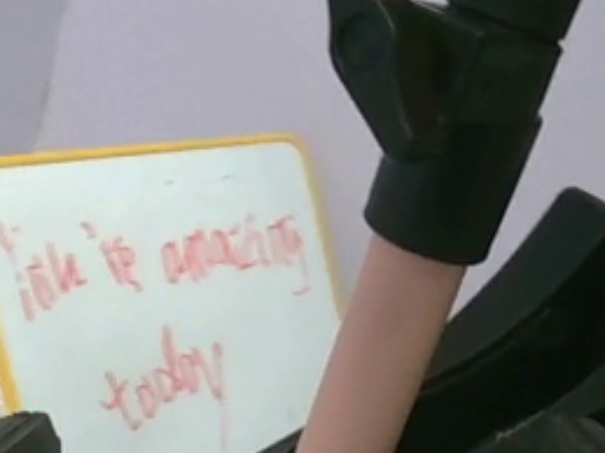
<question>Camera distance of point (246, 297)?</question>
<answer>70.6 cm</answer>
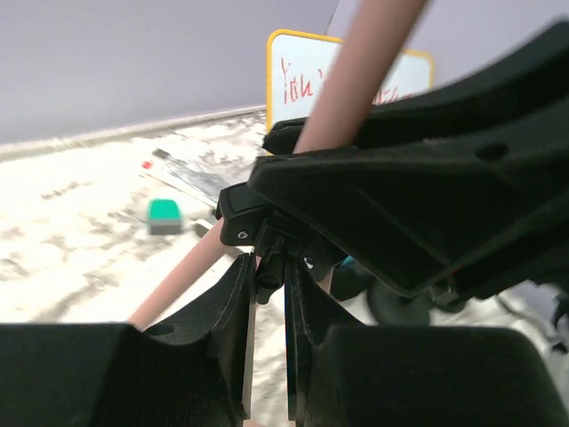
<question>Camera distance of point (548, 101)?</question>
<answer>12.8 cm</answer>
